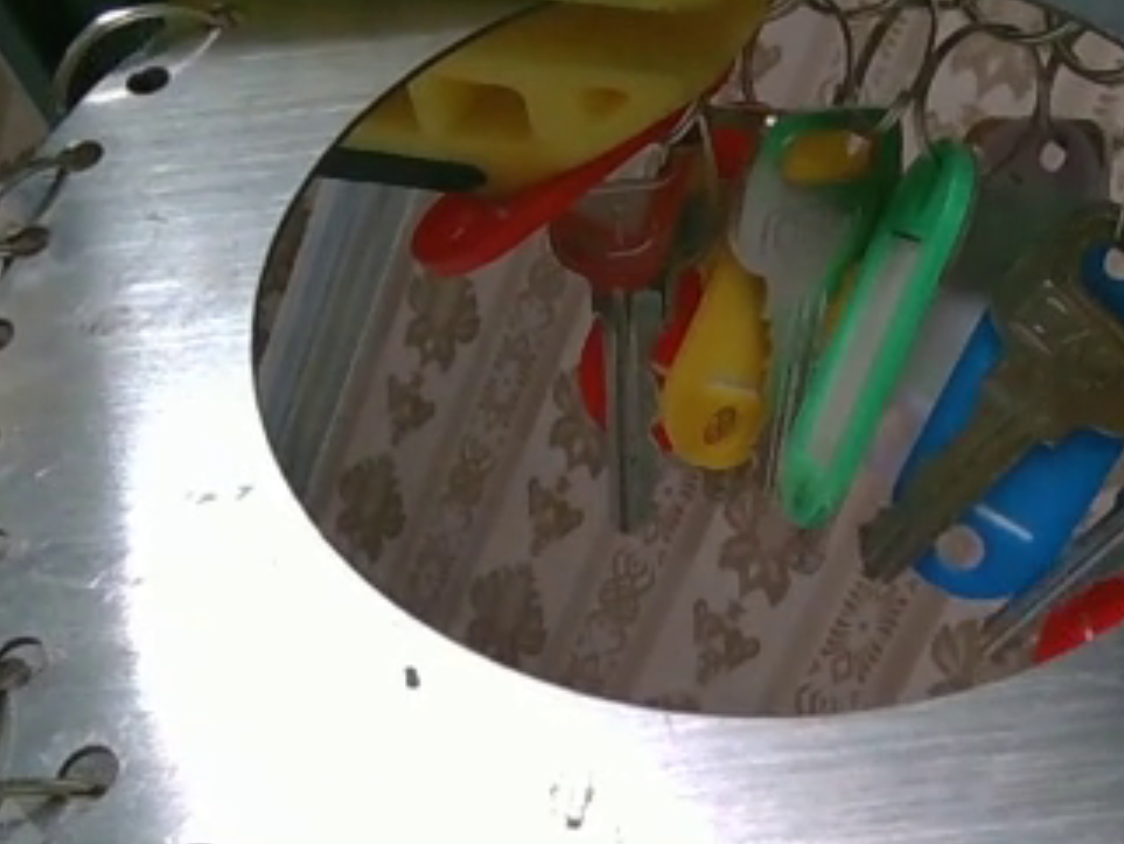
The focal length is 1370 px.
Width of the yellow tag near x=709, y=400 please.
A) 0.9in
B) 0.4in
B
